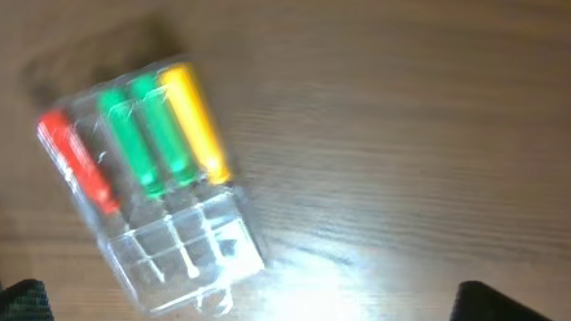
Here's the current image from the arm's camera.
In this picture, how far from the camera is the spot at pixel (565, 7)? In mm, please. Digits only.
218

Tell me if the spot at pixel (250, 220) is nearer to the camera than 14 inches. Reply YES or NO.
YES.

